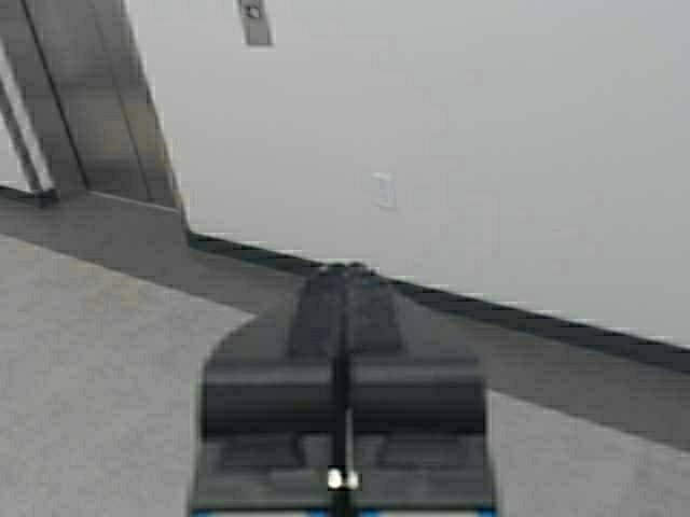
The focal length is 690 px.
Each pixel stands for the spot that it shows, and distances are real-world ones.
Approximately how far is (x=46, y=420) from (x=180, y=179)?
1.042m

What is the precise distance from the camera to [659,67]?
54.09 inches

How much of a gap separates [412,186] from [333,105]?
1.041 ft

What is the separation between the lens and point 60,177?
3353mm

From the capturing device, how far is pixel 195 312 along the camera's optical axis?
2.146 metres

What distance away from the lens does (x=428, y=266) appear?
1.978 m

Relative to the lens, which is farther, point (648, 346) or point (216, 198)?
point (216, 198)

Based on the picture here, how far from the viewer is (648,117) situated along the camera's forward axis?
4.698ft

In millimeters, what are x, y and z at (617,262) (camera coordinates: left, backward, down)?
(-573, -1626, 46)

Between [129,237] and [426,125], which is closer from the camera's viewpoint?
[426,125]

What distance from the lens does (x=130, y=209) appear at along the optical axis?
3.008 metres

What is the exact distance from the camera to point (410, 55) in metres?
1.698

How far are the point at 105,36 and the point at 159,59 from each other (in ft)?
2.162

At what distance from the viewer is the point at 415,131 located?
1.794 meters

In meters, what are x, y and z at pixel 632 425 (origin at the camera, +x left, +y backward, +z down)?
(-0.560, -1.494, 0.398)

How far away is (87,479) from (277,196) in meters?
1.024

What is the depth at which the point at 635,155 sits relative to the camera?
1485 millimetres

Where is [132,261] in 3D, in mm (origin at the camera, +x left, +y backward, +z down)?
(883, -2531, 68)

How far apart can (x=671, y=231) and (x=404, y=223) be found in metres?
0.719

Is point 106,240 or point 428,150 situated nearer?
point 428,150

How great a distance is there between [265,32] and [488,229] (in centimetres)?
83.6
